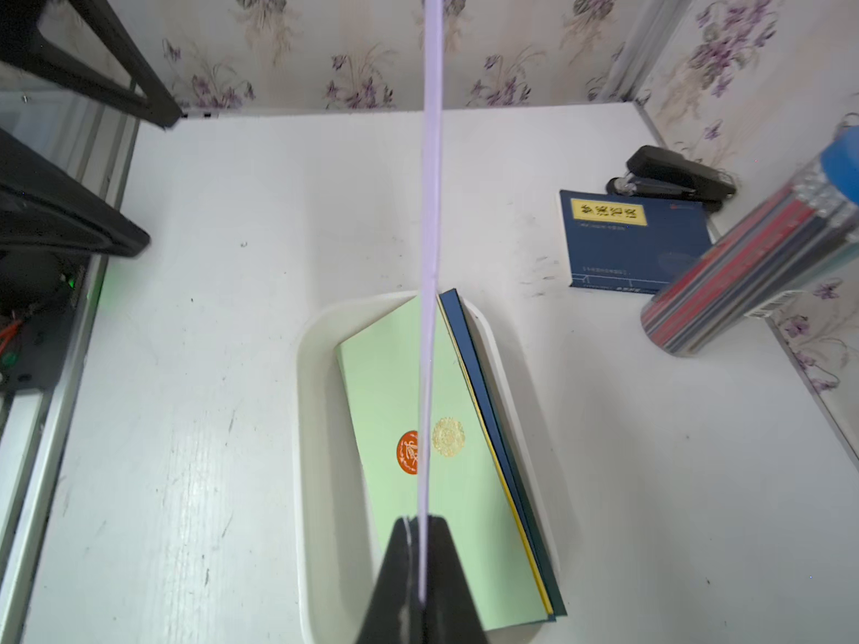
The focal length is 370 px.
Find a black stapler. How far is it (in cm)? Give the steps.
Pixel: (663, 174)
Edge pixels: (669, 198), (678, 153)
Size in the image = √((678 − 669)² + (198 − 153)²) = 46 px
Physical size ≈ 5.8 cm
Depth = focal length × physical size / size in the image = 370 × 5.8 / 46 = 46.7 cm
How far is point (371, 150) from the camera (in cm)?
48.8
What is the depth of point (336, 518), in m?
0.296
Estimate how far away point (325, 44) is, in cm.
50.9
